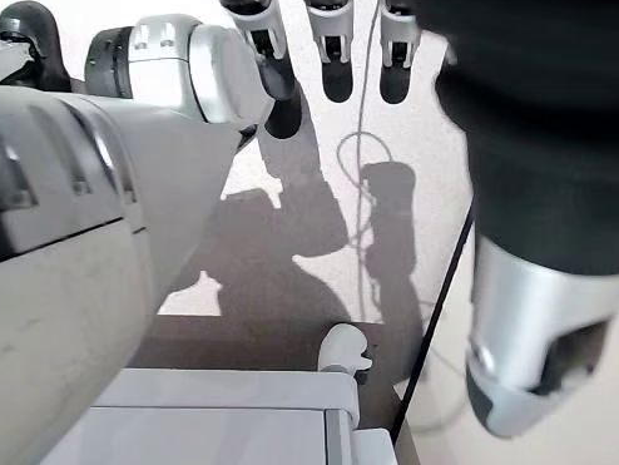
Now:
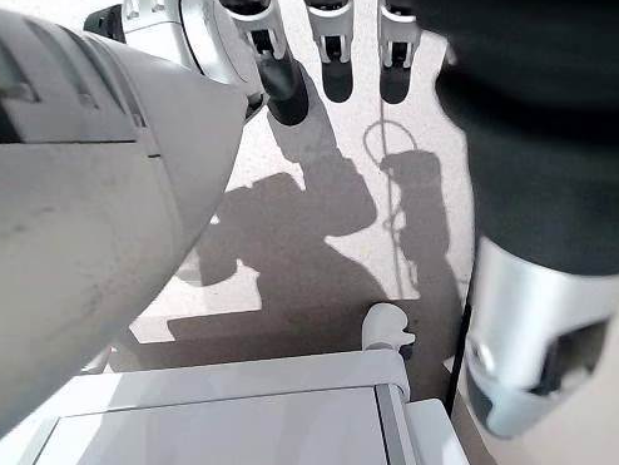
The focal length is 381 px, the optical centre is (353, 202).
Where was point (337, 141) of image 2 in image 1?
[321, 161]
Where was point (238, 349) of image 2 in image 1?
[191, 353]
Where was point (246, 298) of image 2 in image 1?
[206, 305]
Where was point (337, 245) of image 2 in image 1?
[304, 262]
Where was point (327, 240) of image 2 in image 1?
[295, 258]
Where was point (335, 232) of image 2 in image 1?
[306, 249]
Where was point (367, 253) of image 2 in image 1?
[333, 271]
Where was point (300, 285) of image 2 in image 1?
[263, 297]
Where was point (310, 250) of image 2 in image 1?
[277, 265]
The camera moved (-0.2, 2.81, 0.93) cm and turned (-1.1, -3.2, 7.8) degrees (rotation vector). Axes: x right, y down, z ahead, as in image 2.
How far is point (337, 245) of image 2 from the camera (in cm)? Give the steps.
In image 1: (304, 262)
Lens distortion: small
With the camera's turn undone = (304, 262) rotated by (1.1, 3.2, -7.8) degrees = (334, 259)
Parallax in y = 259 - 245 = 14 px
Pixels from centre = 259 - 202 = 57 px
Depth = (focal length * move down - pixels from centre * move ahead) / parallax = (381 * 2.81 - 57 * 0.93) / 14 = (1070.61 - 53.01) / 14 = 1017.6 / 14 = 72.7 cm
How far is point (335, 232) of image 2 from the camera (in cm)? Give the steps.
In image 1: (306, 249)
Lens distortion: small
With the camera's turn undone = (306, 249) rotated by (1.1, 3.2, -7.8) degrees = (334, 246)
Parallax in y = 246 - 232 = 14 px
Pixels from centre = 246 - 202 = 44 px
Depth = (focal length * move down - pixels from centre * move ahead) / parallax = (381 * 2.81 - 44 * 0.93) / 14 = (1070.61 - 40.92) / 14 = 1029.69 / 14 = 73.5 cm
